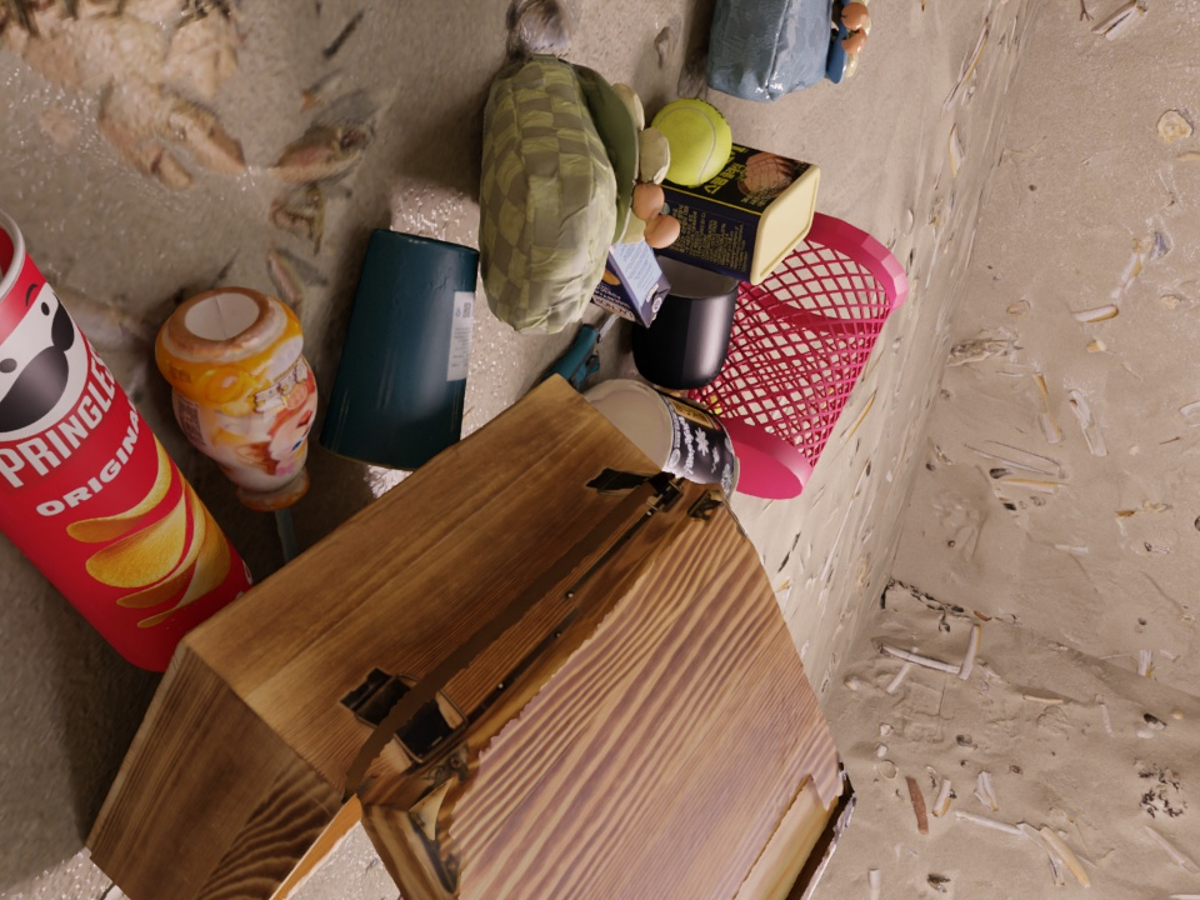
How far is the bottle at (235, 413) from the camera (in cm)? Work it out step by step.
Opposite edges: (211, 288), (285, 508)
True span ≈ 10.7 cm
Apparent span = √((285 - 211)² + (508 - 288)²) = 232 px
Focal length ≈ 1150 px
Depth = focal length · true span / apparent span = 1150 · 10.7 / 232 = 53.0 cm
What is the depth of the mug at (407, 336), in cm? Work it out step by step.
Opposite edges: (436, 239), (381, 467)
True span ≈ 12.9 cm
Apparent span = √((436 - 381)² + (467 - 239)²) = 235 px
Depth = focal length · true span / apparent span = 1150 · 12.9 / 235 = 63.1 cm
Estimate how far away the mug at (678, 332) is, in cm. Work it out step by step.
Opposite edges: (703, 269), (664, 388)
True span ≈ 10.9 cm
Apparent span = √((703 - 664)² + (388 - 269)²) = 125 px
Depth = focal length · true span / apparent span = 1150 · 10.9 / 125 = 100.3 cm
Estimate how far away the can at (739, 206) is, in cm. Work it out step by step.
Opposite edges: (661, 185), (818, 185)
True span ≈ 13.3 cm
Apparent span = 818 - 661 = 157 px
Depth = focal length · true span / apparent span = 1150 · 13.3 / 157 = 97.4 cm
